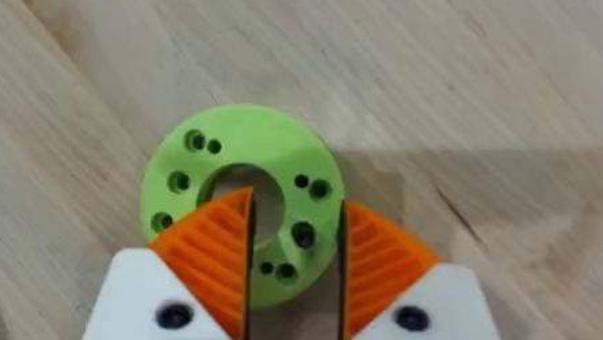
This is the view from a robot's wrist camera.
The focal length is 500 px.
Q1. Next, the distance between the surface at [580, 304] and the surface at [285, 305].
A1. Approx. 5.2 in

Q2. Could you estimate how far the surface at [49, 240] is from the camera?
A2. Approx. 9.2 in

Q3. need distance the surface at [416, 60] to the surface at [77, 178]
A3. Approx. 6.7 in

